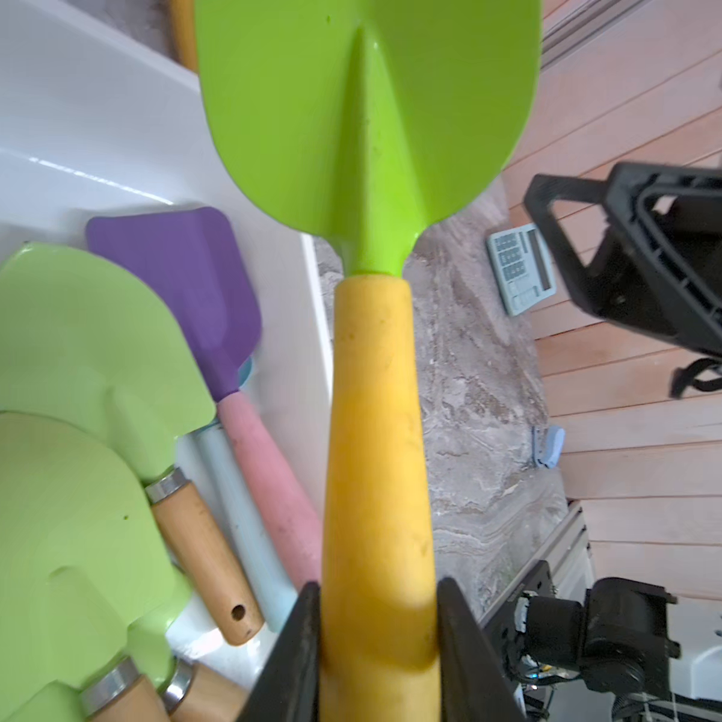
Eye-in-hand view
The physical length of the wooden handle @ 184,517 comes to roughly 77mm.
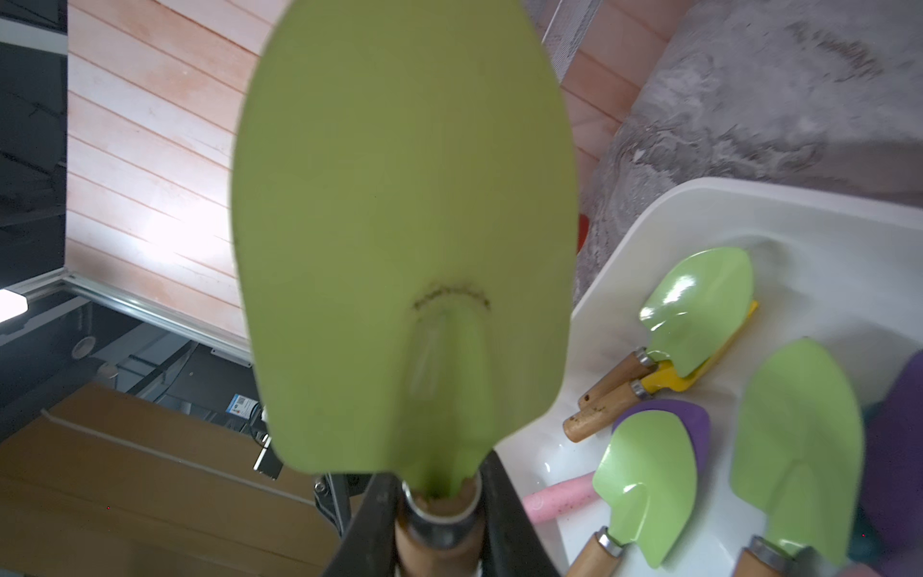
The physical length of the blade @ 645,473 comes to roughly 101mm.
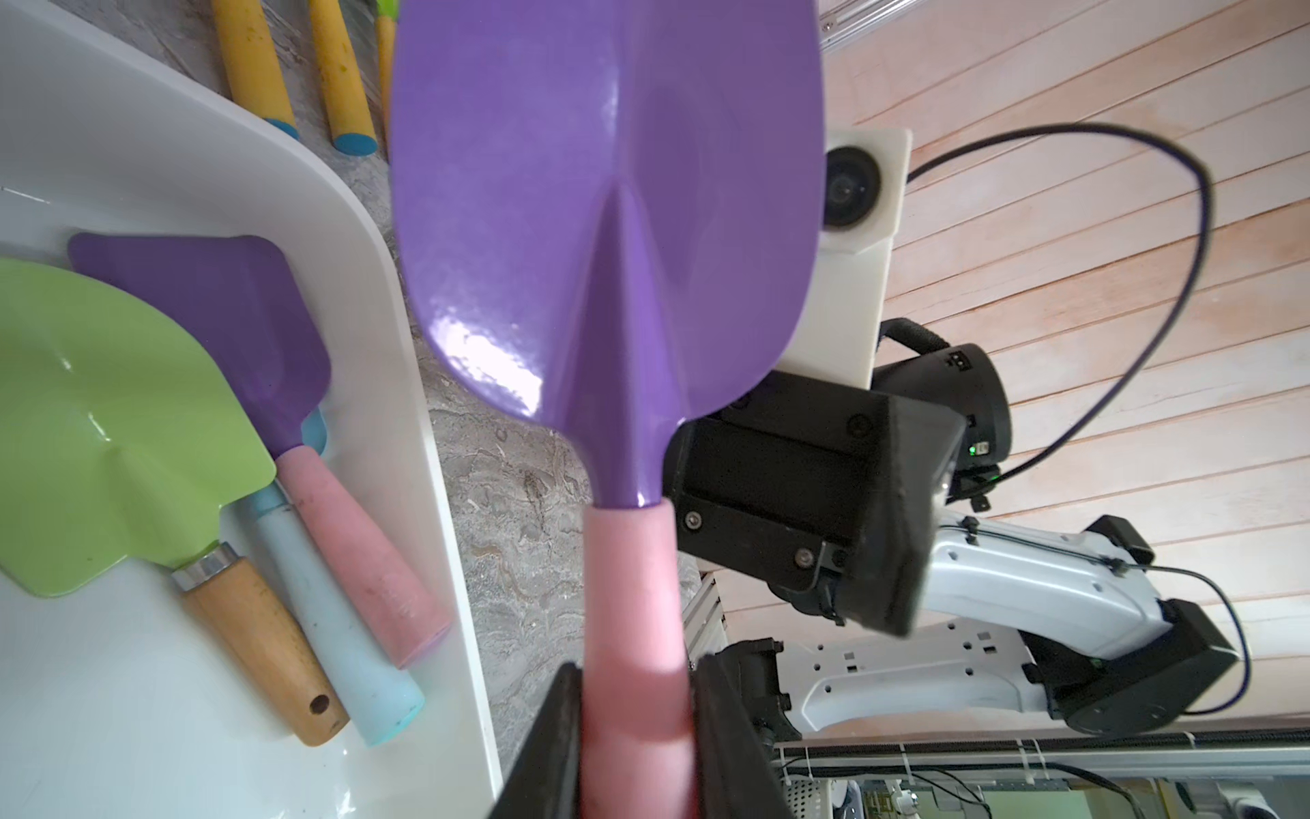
The physical length of the pink handle @ 398,607 comes to roughly 100mm.
